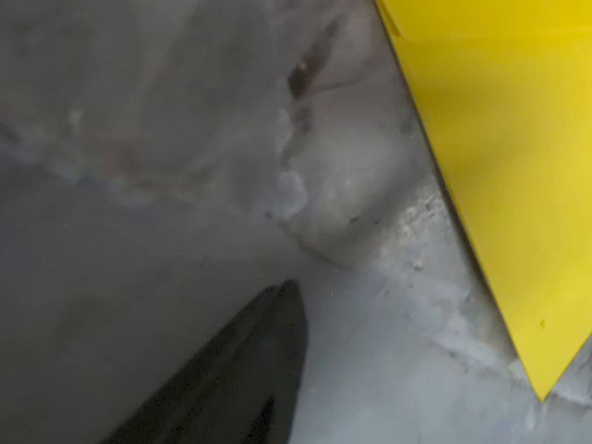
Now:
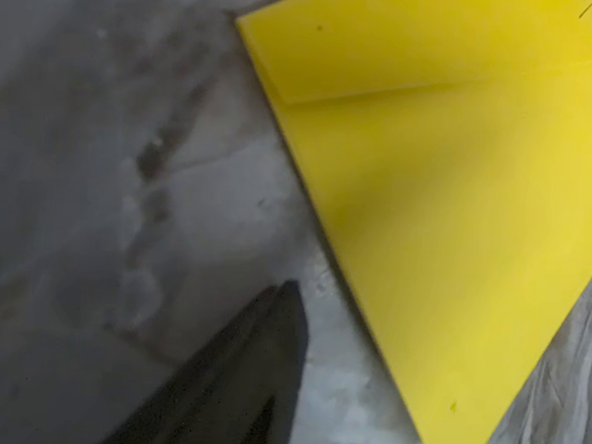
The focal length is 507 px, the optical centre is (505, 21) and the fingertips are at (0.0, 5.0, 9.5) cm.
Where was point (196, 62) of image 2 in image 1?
[332, 1]
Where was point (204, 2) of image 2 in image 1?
out of view
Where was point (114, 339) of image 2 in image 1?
[272, 226]
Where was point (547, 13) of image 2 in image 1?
out of view
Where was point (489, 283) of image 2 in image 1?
[574, 221]
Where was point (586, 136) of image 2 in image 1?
out of view
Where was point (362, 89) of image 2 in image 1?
[465, 34]
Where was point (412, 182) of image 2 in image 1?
[506, 122]
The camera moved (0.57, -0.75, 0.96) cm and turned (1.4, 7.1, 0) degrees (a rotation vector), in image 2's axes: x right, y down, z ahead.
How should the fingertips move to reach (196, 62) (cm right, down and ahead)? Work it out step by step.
Match in image 1: (332, 1)
Lens distortion: small
Without the rotation = (332, 1) rotated by (-1.4, -7.1, 0) degrees = (259, 13)
Shift in x = 259 - 196 = 63 px
Pixels from centre = 259 - 505 = -246 px
Depth = (focal length * move right - pixels from centre * move ahead) / shift = (507 * 0.57 - (-246) * 0.96) / 63 = (288.99 - (-236.16)) / 63 = 525.15 / 63 = 8.3 cm
Right of the camera = (x - centre x) * depth / focal length = (196 - 505) * 8.3 / 507 = -5.1 cm
Down from the camera = (y - centre y) * depth / focal length = (62 - 21) * 8.3 / 507 = 0.7 cm
From the fingertips = (right, down, depth) - fingertips = (-5.1, 0.7, 8.3) - (0.0, 5.0, 9.5) = (-5.1, -4.3, -1.2) cm
Between the fingers? no
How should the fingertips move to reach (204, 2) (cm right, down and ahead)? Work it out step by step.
Match in image 1: out of view, so can't triangulate
Depth ~ 8.5 cm
Right of the camera = (x - centre x) * depth / focal length = (204 - 505) * 8.5 / 507 = -5.0 cm
Down from the camera = (y - centre y) * depth / focal length = (2 - 21) * 8.5 / 507 = -0.3 cm
From the fingertips = (right, down, depth) - fingertips = (-5.0, -0.3, 8.5) - (0.0, 5.0, 9.5) = (-5.0, -5.3, -1.0) cm
Between the fingers? no
